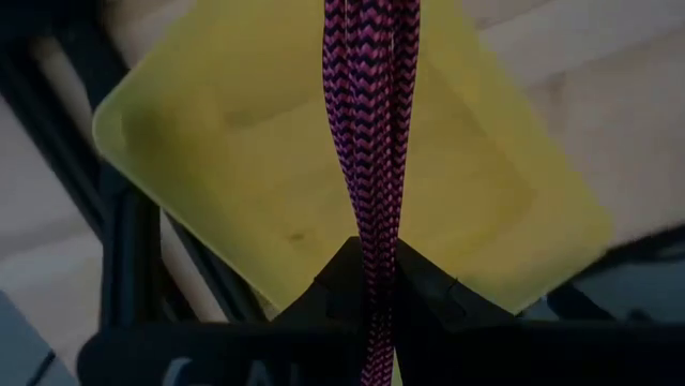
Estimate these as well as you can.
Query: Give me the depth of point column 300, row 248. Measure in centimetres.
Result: 28.5 centimetres
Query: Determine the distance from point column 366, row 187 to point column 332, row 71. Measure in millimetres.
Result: 26 millimetres
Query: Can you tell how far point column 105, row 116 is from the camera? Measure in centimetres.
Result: 18.6 centimetres
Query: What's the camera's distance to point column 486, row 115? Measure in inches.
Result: 10.0 inches
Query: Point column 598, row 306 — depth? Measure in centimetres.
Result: 30.7 centimetres
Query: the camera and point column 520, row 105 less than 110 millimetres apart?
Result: no
